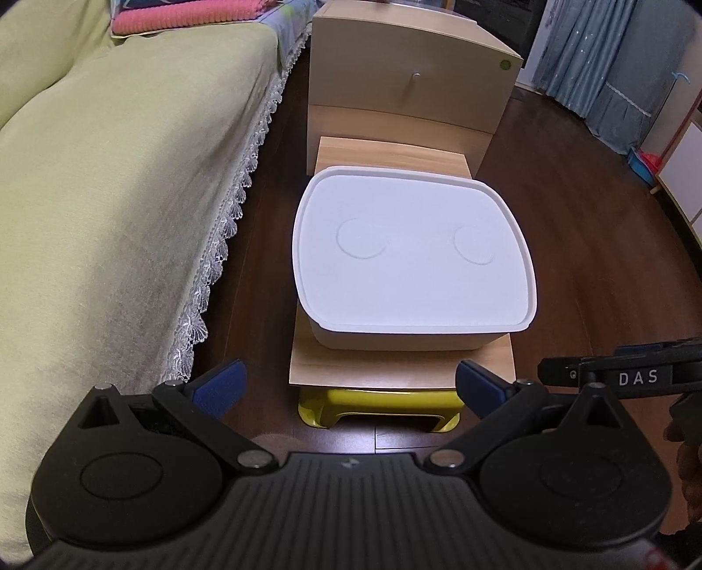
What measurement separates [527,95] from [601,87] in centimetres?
54.4

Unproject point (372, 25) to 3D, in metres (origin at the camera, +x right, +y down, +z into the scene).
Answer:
(0.034, -0.450, 0.446)

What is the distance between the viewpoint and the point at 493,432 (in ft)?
0.22

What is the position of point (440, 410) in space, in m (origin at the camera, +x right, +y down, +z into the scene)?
(0.127, 0.187, 0.443)

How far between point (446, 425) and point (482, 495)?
1.757 feet

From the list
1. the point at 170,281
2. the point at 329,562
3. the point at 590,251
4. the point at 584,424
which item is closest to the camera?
the point at 329,562

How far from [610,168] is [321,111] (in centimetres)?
160.1

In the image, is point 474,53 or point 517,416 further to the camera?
point 474,53

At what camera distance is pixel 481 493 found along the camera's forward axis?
0.05 m

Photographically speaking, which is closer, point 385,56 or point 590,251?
point 385,56

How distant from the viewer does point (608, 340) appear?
672 millimetres

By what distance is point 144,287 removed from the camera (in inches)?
11.59

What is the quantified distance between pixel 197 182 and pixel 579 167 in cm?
152.0

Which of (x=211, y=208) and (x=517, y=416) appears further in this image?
(x=211, y=208)

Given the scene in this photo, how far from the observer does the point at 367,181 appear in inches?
16.49

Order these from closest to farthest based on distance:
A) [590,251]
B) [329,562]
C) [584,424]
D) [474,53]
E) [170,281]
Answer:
[329,562] < [584,424] < [170,281] < [474,53] < [590,251]

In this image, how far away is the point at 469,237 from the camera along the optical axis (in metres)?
0.39

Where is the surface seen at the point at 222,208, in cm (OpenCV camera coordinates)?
(-23.3, -13.2, 54.6)

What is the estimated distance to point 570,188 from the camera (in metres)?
1.04

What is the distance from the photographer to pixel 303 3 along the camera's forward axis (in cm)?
101.5

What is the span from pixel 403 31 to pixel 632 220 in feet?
4.14

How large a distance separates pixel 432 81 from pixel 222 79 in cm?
38.3

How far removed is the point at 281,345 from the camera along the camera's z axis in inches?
23.90
